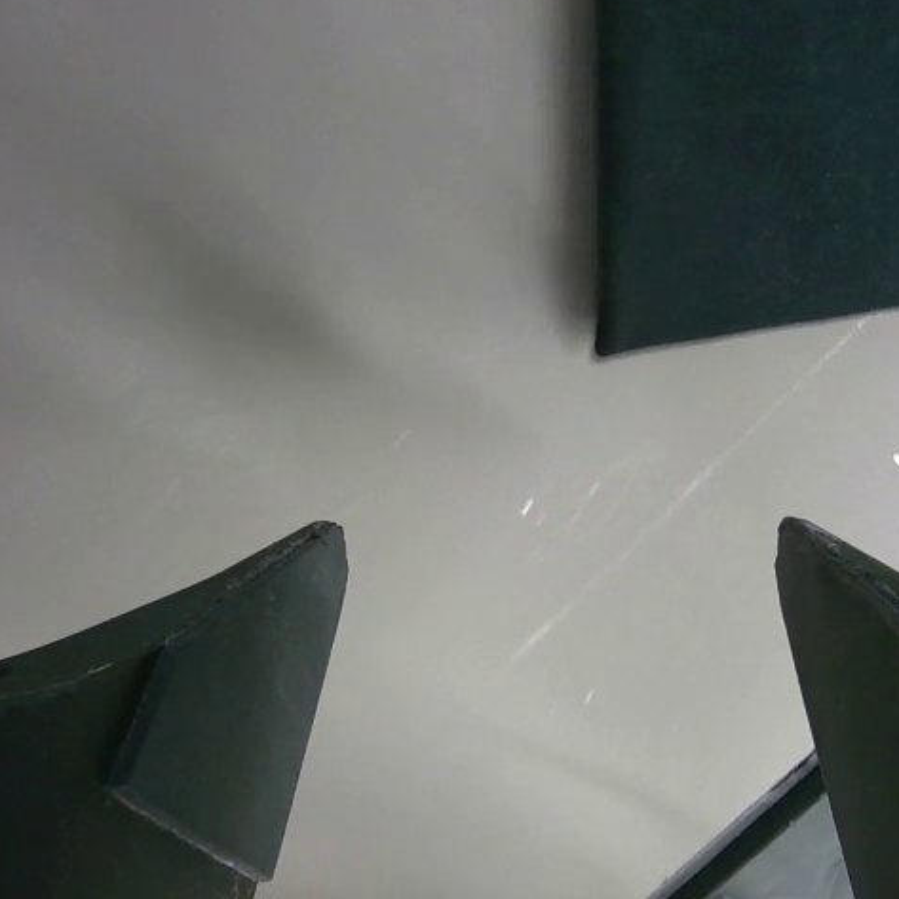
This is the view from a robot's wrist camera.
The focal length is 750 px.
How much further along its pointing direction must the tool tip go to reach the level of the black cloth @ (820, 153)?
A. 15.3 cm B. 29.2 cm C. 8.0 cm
C.
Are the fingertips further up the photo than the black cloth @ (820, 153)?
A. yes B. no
B.
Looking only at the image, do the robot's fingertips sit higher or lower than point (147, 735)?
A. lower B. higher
B.
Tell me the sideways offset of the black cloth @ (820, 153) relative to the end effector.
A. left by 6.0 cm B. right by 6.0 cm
B.
